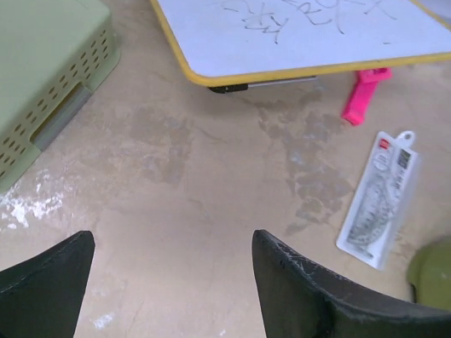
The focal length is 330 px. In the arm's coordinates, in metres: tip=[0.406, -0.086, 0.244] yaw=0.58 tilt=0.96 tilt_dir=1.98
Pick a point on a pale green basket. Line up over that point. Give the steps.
Pale green basket: pixel (14, 50)
Where the gripper would land: (129, 224)
Error right in the picture ≈ -0.104 m
Error up in the picture ≈ 0.144 m
Picture right, in the arm's axes = (cos(yaw), sin(yaw)) = (cos(0.58), sin(0.58)) = (0.836, 0.548)
Picture up, in the arm's axes = (-sin(yaw), cos(yaw)) = (-0.548, 0.836)
Move = error right · picture right + error up · picture up = -0.104 · (0.836, 0.548) + 0.144 · (-0.548, 0.836) = (-0.166, 0.063) m
Target = tip + move = (0.406, -0.086) + (-0.166, 0.063) = (0.240, -0.023) m
Length of the move = √((-0.166)² + 0.063²) = 0.178 m
Lined up already (within 0.02 m)? 0.178 ≥ 0.02, so no
